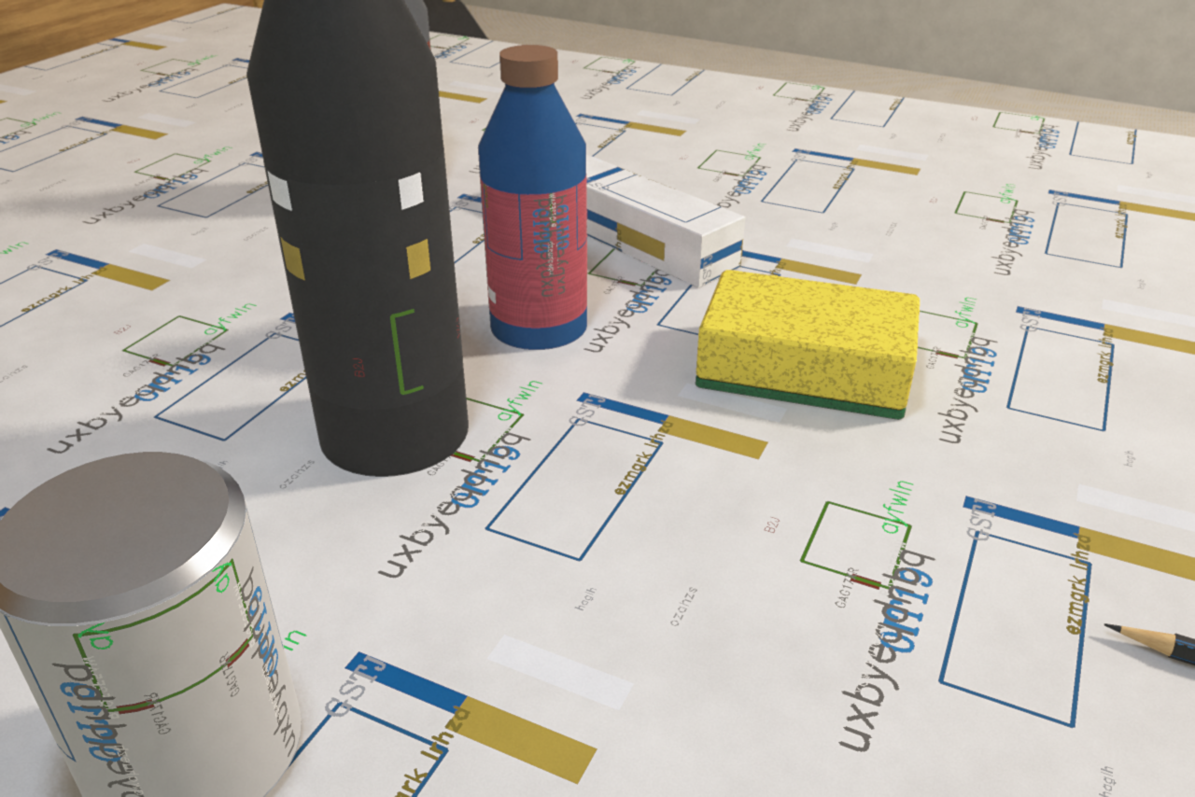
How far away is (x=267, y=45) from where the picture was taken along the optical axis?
0.385 m

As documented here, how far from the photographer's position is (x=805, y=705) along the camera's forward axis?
376 millimetres

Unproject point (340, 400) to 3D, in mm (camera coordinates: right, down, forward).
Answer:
(-119, 1, 465)

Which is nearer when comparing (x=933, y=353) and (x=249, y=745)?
(x=249, y=745)

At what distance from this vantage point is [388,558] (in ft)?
1.446

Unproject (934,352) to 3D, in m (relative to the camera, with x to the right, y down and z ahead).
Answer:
(0.194, -0.027, 0.581)

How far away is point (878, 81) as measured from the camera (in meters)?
3.147

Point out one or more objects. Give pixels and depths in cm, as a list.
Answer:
- bottle (534, 206): 53.1 cm
- box (661, 224): 64.5 cm

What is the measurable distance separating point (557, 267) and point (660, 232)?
0.117 meters

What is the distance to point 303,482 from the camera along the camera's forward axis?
484 mm

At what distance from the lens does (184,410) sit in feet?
1.749

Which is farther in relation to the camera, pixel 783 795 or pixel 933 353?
pixel 933 353

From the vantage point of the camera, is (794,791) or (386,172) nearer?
(794,791)

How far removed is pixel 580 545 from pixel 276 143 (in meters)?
0.211

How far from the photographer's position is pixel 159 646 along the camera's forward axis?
283 millimetres

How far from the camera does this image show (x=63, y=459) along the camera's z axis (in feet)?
1.634

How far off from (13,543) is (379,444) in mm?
199

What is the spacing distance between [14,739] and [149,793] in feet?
0.290
